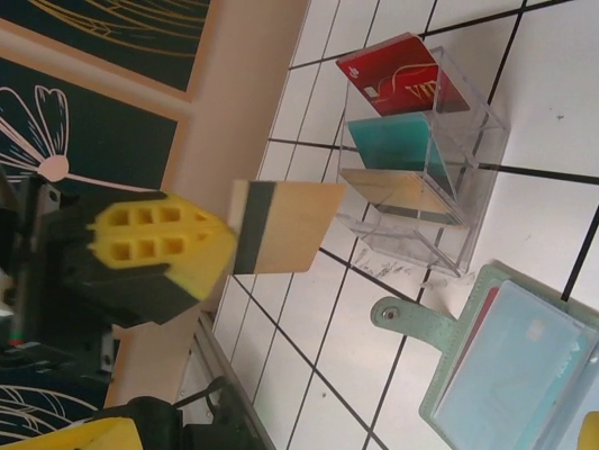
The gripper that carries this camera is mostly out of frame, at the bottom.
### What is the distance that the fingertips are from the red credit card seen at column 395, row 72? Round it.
0.24 meters

